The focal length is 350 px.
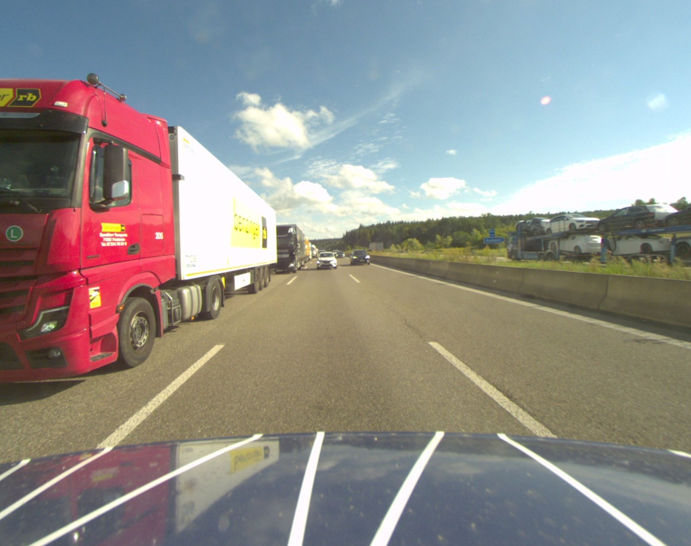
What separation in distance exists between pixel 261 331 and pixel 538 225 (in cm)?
2979

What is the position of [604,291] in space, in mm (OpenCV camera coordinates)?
(6143, 430, 8928)

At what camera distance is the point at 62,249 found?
3541 millimetres

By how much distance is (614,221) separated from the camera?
24.1 metres

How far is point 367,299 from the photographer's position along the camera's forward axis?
12292 millimetres

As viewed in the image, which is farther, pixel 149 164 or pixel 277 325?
pixel 277 325

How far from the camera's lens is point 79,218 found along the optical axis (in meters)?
3.75

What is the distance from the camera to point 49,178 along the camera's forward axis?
5201 mm

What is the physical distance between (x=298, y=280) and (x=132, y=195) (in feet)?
54.8

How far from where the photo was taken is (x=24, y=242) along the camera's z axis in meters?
3.42

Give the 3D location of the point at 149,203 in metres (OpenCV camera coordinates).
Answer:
(-3.07, -1.07, 5.24)

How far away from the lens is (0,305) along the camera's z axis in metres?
3.43

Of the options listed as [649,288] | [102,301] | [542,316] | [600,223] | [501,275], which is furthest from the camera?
[600,223]

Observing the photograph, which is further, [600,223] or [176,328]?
[600,223]

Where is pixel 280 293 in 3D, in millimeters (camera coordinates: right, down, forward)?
(-2745, 849, 14512)

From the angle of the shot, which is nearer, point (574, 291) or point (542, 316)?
point (542, 316)

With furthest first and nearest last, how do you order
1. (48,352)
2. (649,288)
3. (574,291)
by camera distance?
(574,291) → (649,288) → (48,352)

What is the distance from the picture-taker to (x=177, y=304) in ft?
22.1

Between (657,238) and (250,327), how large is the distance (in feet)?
77.2

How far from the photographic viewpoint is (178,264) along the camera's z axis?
20.6 ft

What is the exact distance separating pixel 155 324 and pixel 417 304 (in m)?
7.65

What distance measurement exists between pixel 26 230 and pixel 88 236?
0.56m

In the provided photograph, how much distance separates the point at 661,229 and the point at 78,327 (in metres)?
26.4
